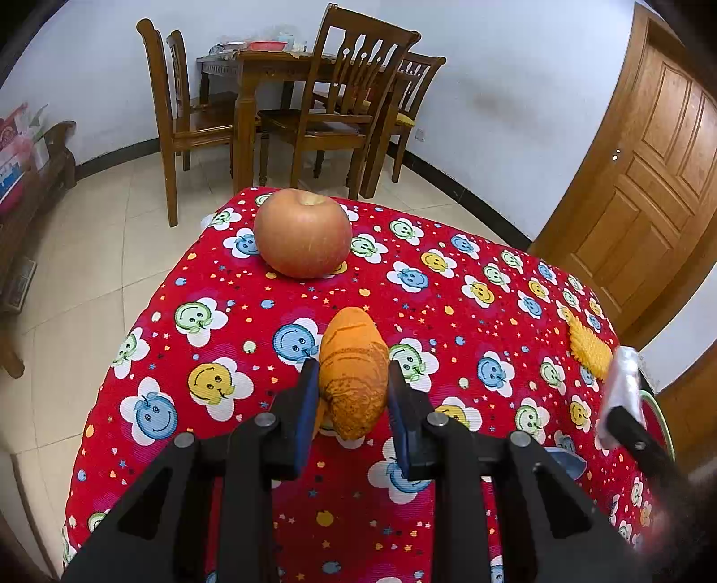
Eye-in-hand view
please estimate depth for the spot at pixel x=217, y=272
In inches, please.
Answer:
7.7 inches
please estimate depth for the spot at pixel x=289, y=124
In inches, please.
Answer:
36.0 inches
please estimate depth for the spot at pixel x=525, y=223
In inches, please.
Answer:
55.5 inches
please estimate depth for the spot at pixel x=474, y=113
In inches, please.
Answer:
53.6 inches
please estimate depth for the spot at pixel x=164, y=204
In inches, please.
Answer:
43.9 inches
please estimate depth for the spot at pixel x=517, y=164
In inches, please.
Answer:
51.3 inches
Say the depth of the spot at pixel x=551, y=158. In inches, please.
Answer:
43.7 inches
